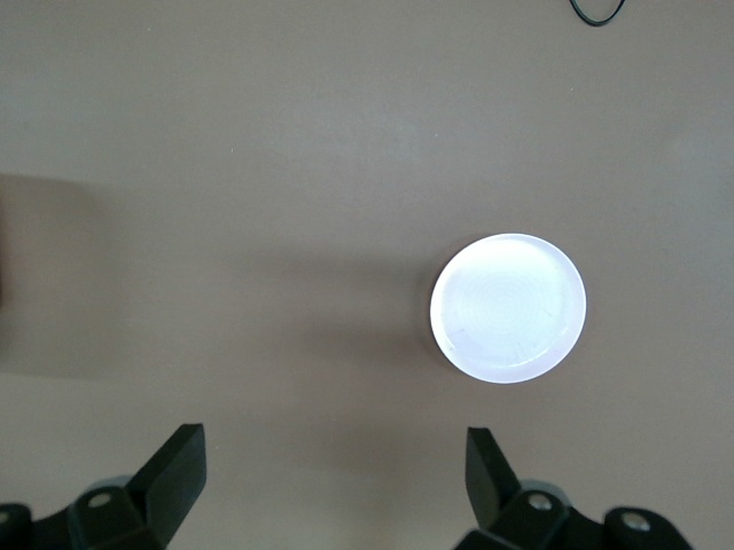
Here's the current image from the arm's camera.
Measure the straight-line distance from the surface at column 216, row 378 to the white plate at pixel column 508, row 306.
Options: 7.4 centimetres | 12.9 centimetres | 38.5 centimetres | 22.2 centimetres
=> 38.5 centimetres
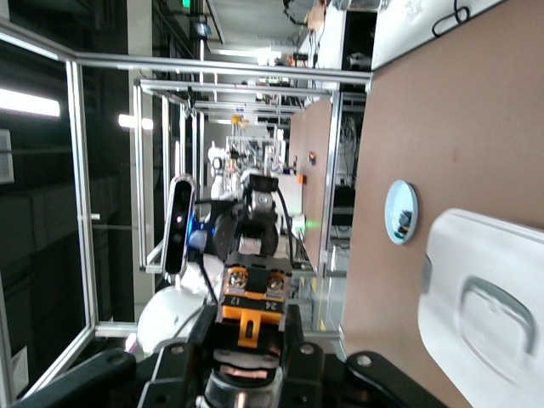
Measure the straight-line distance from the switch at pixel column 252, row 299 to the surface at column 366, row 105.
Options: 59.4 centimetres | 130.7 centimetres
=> 130.7 centimetres
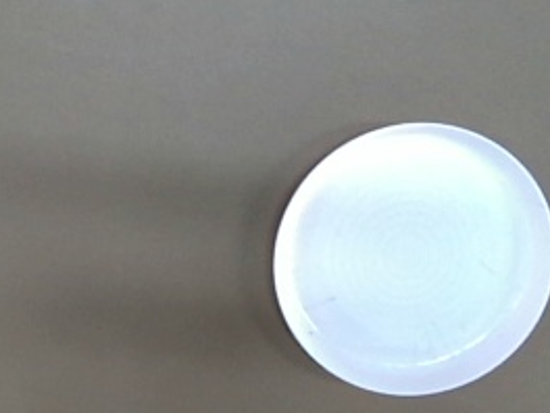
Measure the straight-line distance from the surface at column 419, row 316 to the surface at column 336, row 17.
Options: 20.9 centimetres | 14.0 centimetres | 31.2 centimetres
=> 20.9 centimetres
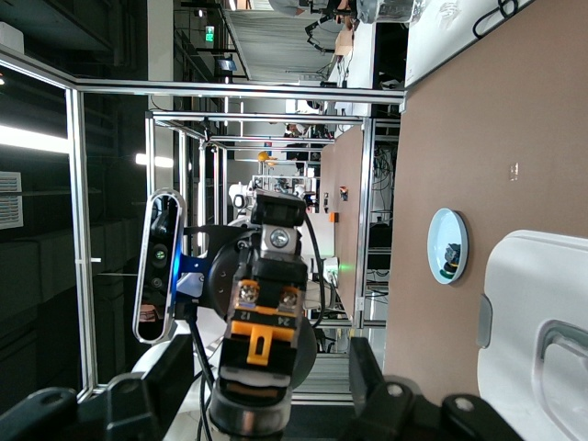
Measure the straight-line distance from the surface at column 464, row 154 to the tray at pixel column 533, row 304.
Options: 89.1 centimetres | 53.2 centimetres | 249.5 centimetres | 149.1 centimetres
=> 53.2 centimetres
